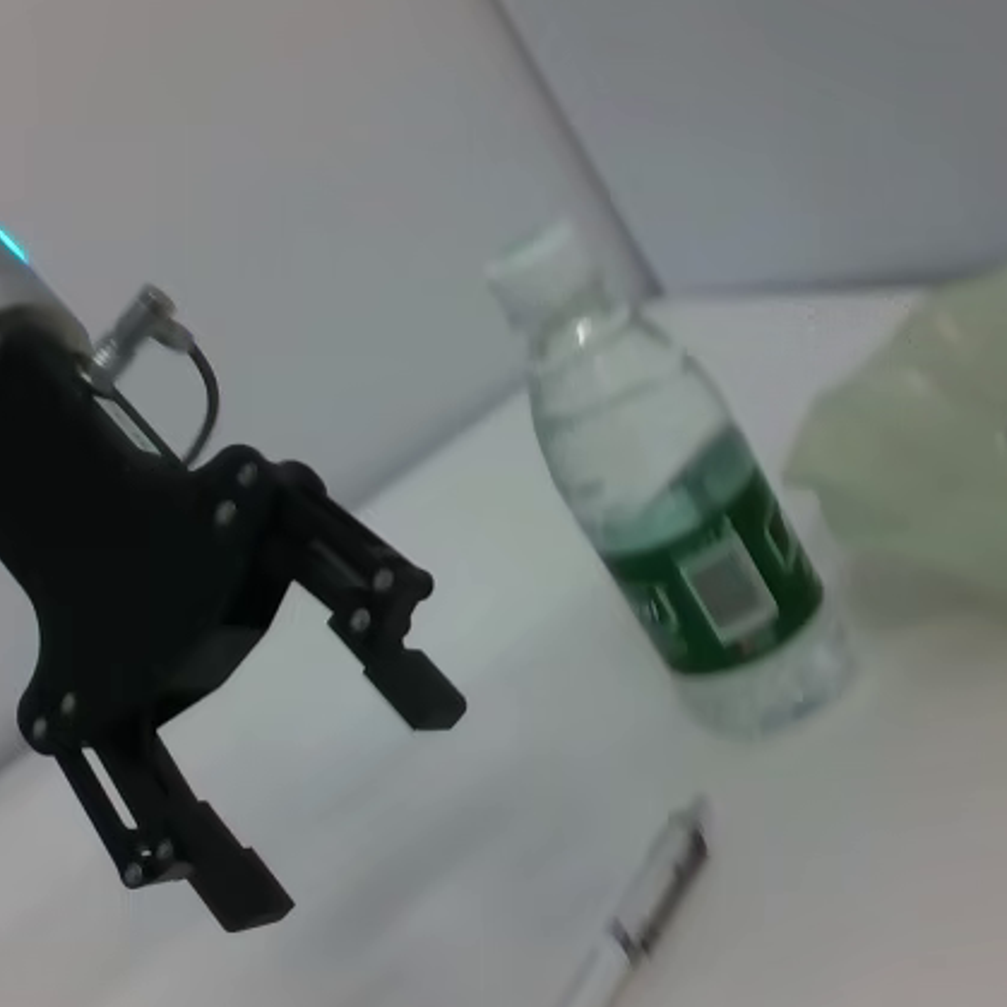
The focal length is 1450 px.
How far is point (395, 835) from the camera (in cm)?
54.8
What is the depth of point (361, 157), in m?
0.89
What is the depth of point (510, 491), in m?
0.80
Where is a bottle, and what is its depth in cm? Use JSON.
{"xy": [683, 513], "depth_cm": 44.2}
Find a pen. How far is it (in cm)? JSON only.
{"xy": [614, 984], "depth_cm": 40.4}
